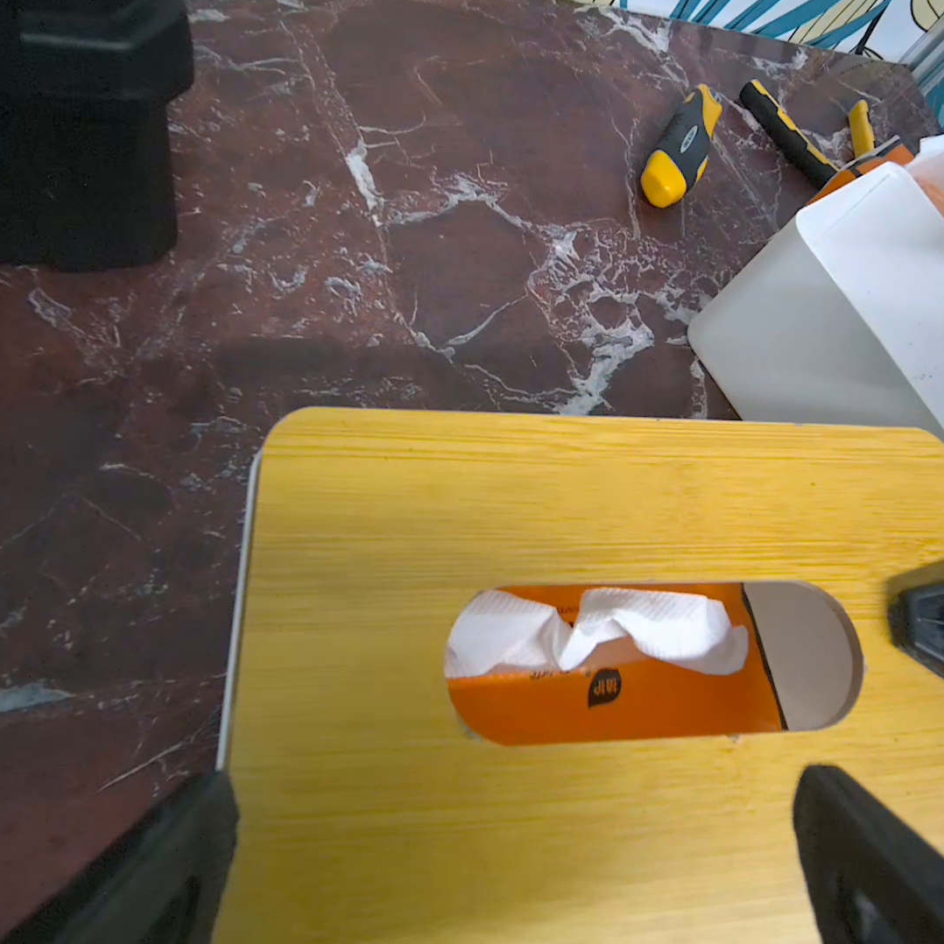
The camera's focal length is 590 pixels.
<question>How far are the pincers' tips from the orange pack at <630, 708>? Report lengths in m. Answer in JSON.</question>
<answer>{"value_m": 0.087}</answer>
